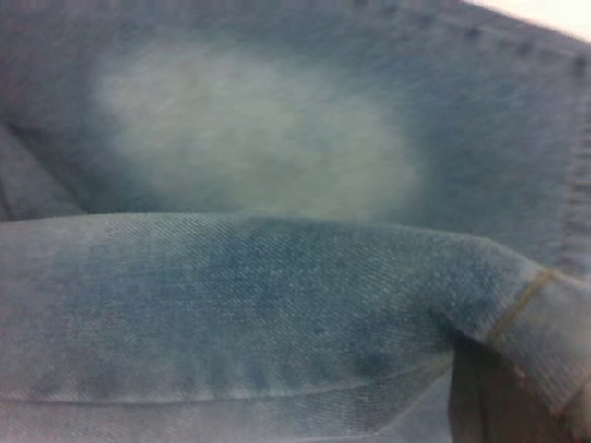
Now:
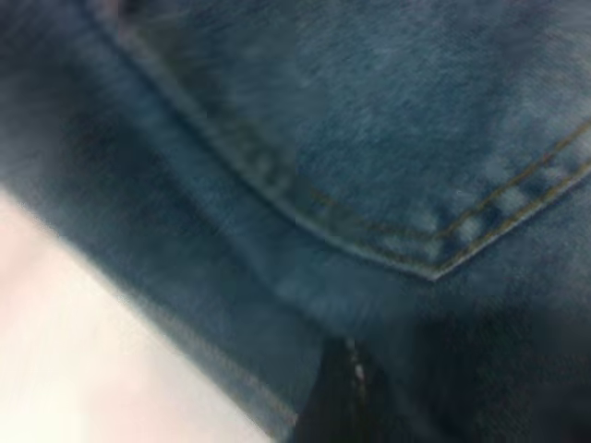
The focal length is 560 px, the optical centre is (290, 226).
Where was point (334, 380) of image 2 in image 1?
on the gripper
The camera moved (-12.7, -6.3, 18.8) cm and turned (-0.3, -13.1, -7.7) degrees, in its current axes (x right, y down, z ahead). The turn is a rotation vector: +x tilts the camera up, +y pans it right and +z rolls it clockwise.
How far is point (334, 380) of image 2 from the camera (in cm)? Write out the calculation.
Same point in image 1: it moves with the camera, so can't triangulate
Estimated depth ≈ 10.4 cm
